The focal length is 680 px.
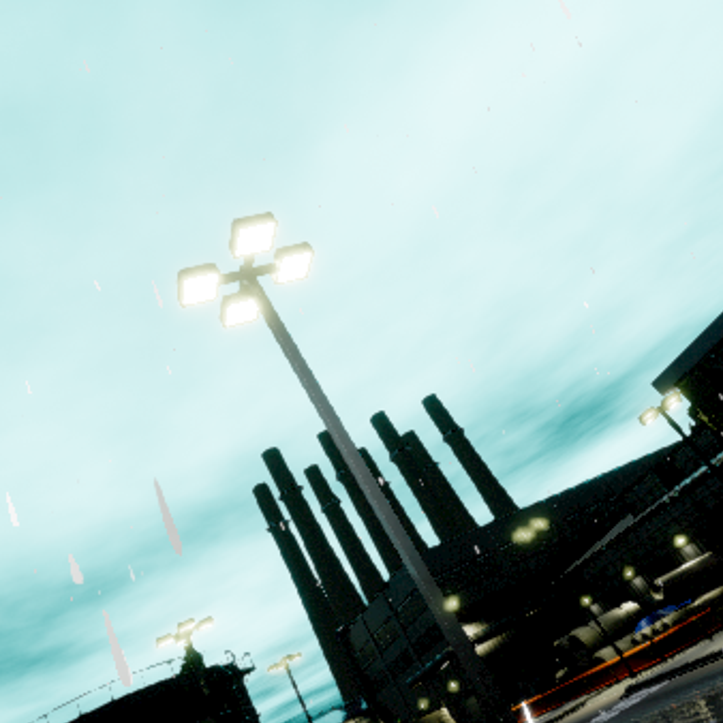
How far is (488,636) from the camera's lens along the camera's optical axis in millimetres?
58342

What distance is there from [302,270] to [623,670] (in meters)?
40.9

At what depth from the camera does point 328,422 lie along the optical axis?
1017cm

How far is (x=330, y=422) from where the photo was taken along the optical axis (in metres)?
10.1

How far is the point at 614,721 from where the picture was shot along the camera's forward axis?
28471mm

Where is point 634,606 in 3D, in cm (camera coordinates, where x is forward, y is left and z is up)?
(5134, -1857, -1730)

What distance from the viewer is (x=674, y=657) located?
39.1 m

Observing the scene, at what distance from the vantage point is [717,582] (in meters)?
47.7

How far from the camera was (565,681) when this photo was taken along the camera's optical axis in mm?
51571

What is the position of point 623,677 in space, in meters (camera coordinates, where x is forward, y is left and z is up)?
(43.68, -15.21, -19.00)

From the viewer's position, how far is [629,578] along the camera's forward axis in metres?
53.8

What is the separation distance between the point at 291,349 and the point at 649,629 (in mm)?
43197

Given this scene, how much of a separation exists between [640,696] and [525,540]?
34.1m

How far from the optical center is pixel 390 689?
2855 inches

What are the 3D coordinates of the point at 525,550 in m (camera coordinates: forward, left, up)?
(66.04, -14.43, -17.60)
